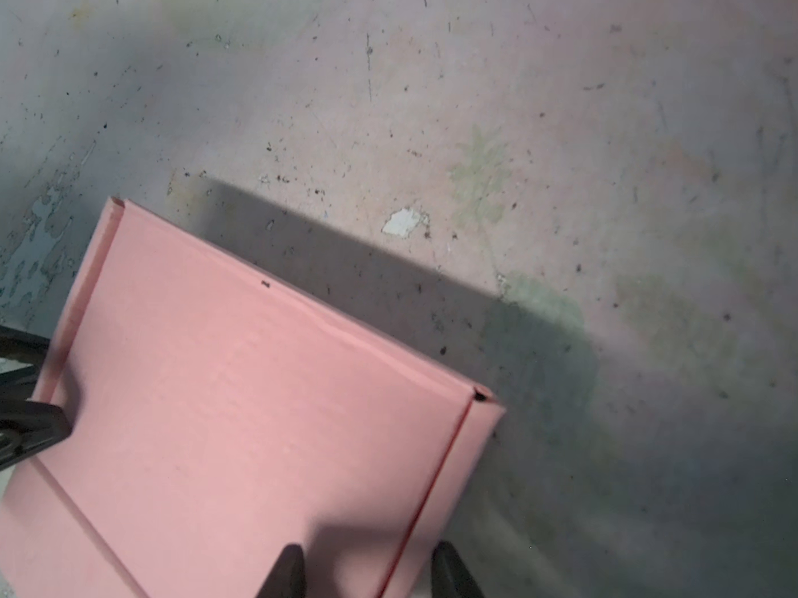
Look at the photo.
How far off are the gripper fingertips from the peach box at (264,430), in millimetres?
41 mm
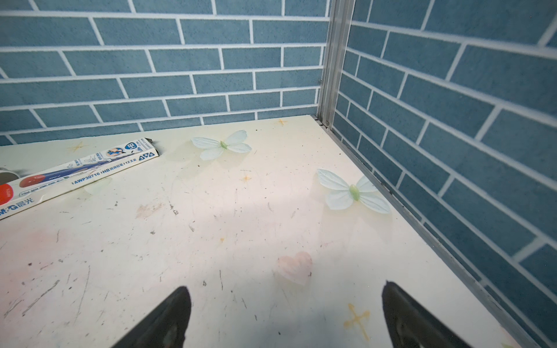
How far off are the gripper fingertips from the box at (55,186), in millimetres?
341 mm
